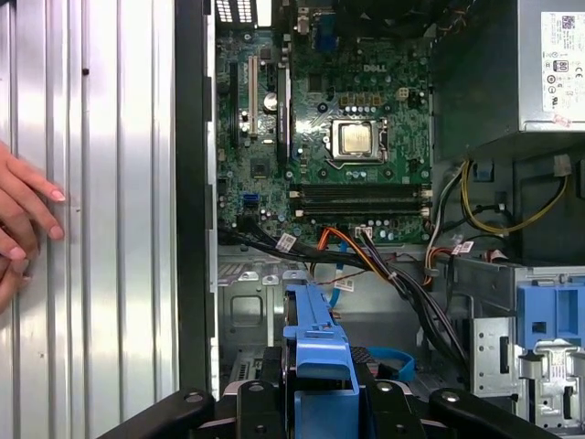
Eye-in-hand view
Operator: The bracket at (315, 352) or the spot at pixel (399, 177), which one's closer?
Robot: the bracket at (315, 352)
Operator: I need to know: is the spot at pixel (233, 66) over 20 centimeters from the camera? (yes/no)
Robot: yes
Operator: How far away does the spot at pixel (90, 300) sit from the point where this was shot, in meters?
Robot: about 0.416 meters
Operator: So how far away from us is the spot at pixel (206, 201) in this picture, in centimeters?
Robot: about 25.4 centimeters
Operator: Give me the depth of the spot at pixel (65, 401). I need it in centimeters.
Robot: about 41.3 centimeters
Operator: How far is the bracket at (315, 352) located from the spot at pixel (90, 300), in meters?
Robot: about 0.387 meters
